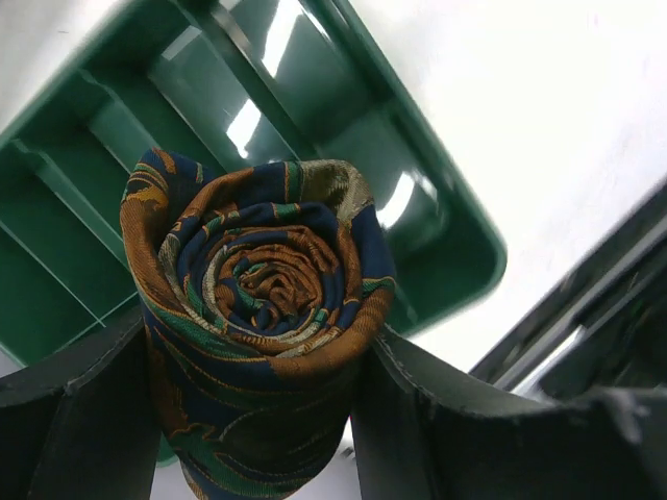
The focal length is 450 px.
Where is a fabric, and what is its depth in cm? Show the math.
Position in the image: (260, 257)
Opposite edges: (147, 336), (393, 292)
Size in the image = √((393 − 147)² + (336 − 292)²) = 250 px
Physical size ≈ 6.1 cm
Depth = focal length × physical size / size in the image = 450 × 6.1 / 250 = 11.0 cm
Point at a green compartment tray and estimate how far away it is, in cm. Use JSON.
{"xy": [248, 82], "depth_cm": 28.8}
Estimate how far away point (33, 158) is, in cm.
28.8
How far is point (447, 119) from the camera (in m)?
0.296
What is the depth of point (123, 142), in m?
0.323
